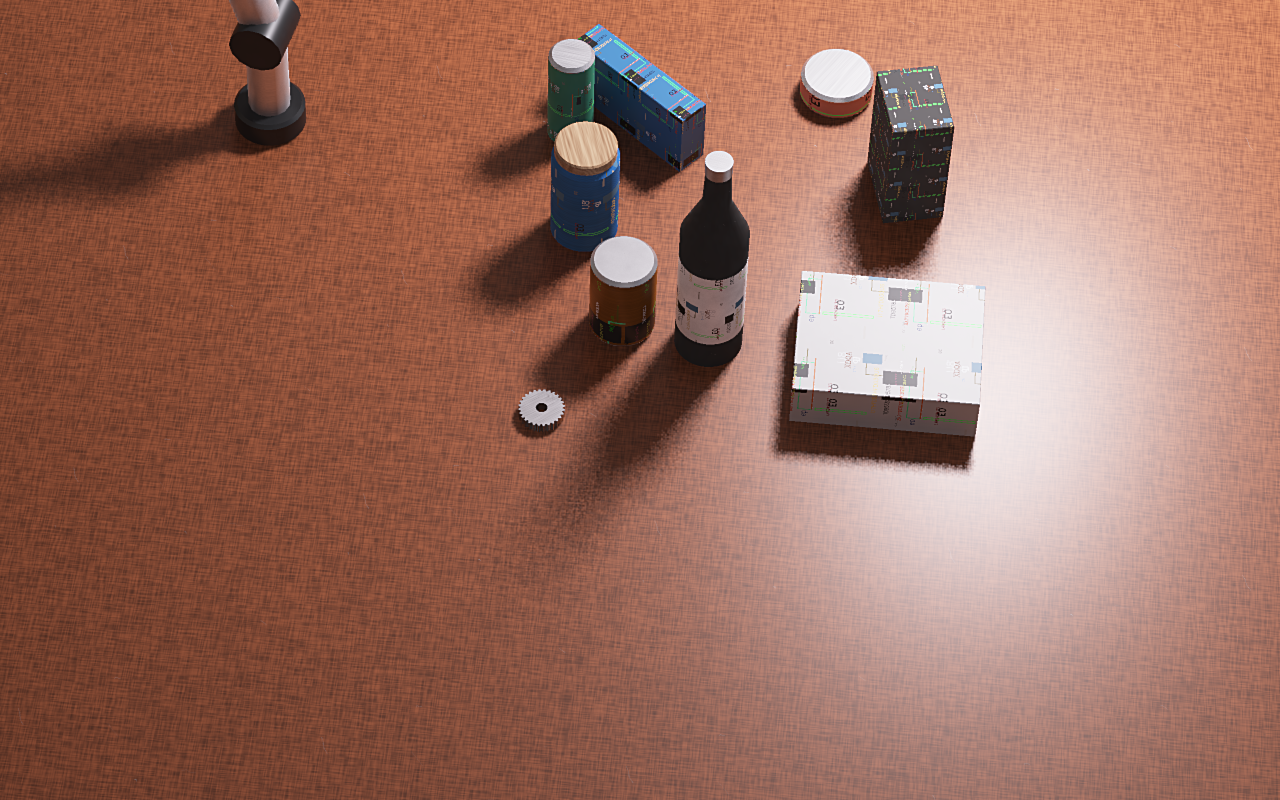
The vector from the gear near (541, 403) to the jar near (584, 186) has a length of 0.8 ft.
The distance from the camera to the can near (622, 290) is 14.8 ft.
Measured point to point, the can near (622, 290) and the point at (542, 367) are 0.4 ft apart.
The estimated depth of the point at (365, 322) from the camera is 15.1 ft.
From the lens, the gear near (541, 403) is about 14.9 ft away.
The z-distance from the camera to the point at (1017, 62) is 16.0 ft.
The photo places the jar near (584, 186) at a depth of 15.1 ft.
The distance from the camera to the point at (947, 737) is 14.1 ft.
